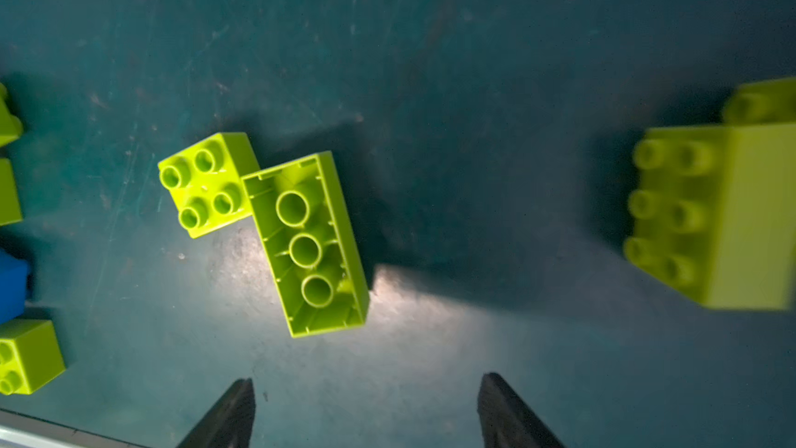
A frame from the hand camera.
[request] which way to nudge the arm for the small lime brick at (x=206, y=184), left or right
[a] left
[b] right
[reply] [a]
[request] Tell me the distance between the camera and the small lime brick at (x=206, y=184).
[a] 4.9 in
[b] 2.9 in
[reply] [a]
[request] How do I reposition the tool tip sideways and up or down so it's aimed at the overturned long lime brick at (x=306, y=244)?
[a] 0.7 in left; 0.9 in up
[b] 0.7 in left; 0.9 in down
[reply] [a]
[request] The overturned long lime brick at (x=306, y=244): still ahead of the fingertips after they advance 1 in in the direction they face?
[a] No
[b] Yes
[reply] [b]
[request] How far should the fingers shift up or down, in the wrist frame, to be in line with the small lime brick at (x=206, y=184)?
[a] 1.7 in down
[b] 1.7 in up
[reply] [b]
